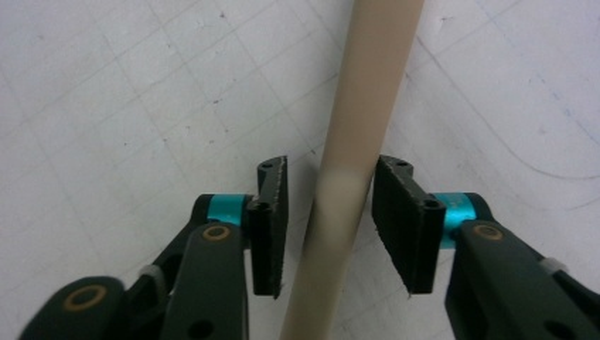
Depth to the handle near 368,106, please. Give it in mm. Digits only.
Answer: 81
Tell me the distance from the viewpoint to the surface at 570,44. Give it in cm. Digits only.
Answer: 10.3
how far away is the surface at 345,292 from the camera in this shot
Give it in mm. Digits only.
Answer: 106
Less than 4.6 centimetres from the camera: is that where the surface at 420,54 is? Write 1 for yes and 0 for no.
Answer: 0
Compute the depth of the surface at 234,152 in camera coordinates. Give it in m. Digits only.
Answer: 0.115
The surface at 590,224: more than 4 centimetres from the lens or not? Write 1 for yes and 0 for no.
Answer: 1
